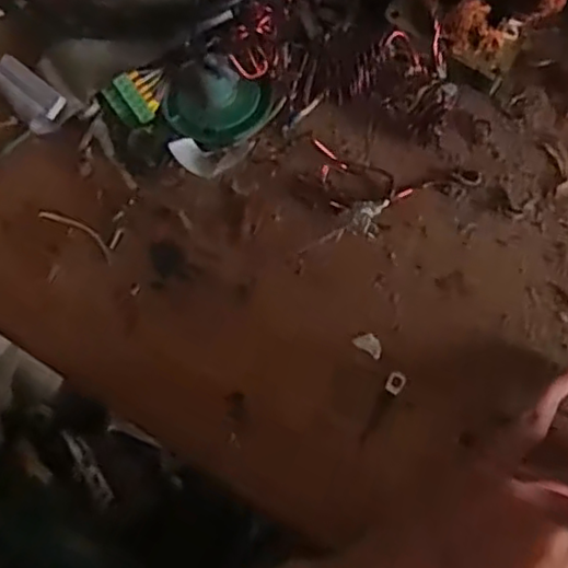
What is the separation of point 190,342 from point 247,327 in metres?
0.030

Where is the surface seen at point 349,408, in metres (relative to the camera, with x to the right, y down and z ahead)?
(0.032, 0.058, 0.364)

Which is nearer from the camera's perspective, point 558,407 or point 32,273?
point 558,407

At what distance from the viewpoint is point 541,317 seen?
1.208 feet

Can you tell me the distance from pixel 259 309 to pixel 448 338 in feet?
0.322

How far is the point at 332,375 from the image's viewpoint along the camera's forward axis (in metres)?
0.371

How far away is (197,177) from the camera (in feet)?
1.374

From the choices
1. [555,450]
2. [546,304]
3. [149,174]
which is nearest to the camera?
[555,450]

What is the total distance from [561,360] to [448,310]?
6.0 centimetres

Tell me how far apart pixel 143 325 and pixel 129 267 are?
34mm

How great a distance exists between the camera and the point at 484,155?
410mm

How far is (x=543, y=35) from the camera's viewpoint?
0.446 meters

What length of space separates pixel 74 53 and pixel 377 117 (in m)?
0.191

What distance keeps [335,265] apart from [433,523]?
0.138 metres

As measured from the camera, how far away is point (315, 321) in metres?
0.382

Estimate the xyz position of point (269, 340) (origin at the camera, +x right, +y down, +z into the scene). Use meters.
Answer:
(-0.007, 0.027, 0.383)

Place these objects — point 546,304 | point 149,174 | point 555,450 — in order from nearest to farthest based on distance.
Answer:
point 555,450
point 546,304
point 149,174

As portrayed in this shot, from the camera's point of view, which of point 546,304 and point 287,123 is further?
point 287,123

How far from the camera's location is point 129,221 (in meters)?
0.412

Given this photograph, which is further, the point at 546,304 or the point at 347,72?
the point at 347,72

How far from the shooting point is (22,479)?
2.163ft

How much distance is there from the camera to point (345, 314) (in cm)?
38.1

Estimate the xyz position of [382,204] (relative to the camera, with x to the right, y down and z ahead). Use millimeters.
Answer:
(55, -45, 397)
